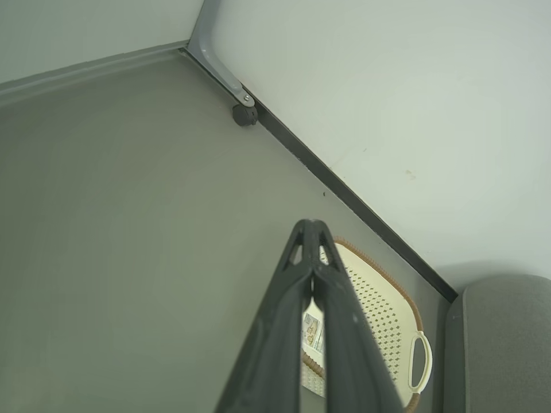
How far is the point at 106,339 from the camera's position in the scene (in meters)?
0.40

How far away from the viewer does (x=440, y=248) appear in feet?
2.48

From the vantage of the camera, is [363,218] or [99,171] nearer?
[99,171]

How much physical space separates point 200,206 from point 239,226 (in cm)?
8.7

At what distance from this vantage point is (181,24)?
0.65m

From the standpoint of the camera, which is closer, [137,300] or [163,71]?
[137,300]

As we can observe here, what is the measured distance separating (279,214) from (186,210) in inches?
8.37

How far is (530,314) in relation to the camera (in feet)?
1.77

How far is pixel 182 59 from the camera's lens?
2.465ft

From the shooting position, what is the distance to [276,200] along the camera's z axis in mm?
691

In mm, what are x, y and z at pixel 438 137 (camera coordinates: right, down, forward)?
(374, -158, 603)

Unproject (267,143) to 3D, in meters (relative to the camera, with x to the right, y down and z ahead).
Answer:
(-0.018, -0.169, 0.774)

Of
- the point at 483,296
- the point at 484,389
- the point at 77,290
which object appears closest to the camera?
the point at 77,290

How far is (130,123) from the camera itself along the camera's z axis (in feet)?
1.94

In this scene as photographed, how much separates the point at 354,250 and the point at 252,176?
30.5 cm

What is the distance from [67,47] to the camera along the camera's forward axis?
47.7cm

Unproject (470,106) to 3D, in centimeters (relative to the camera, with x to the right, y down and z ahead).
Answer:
(40.7, -21.0, 53.8)

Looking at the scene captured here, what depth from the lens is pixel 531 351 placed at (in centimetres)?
48.8

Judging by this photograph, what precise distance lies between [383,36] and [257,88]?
33.2 centimetres

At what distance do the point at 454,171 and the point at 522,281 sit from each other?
341 mm

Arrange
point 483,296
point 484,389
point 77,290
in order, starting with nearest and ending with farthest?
1. point 77,290
2. point 484,389
3. point 483,296

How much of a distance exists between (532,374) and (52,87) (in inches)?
40.82

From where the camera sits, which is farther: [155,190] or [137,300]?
[155,190]
